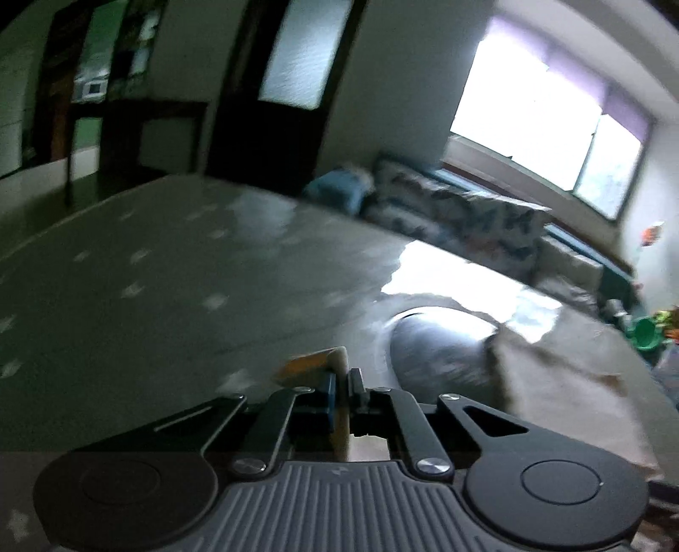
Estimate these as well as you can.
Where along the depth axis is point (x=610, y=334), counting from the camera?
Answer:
0.585 meters
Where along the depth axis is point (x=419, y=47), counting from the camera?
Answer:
1.489 meters
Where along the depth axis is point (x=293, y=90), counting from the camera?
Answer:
2.160 meters
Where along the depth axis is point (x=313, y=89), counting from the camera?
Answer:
2.119 meters
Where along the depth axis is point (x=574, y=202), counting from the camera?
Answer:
2.237 meters
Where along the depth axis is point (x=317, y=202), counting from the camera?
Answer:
1.264 meters
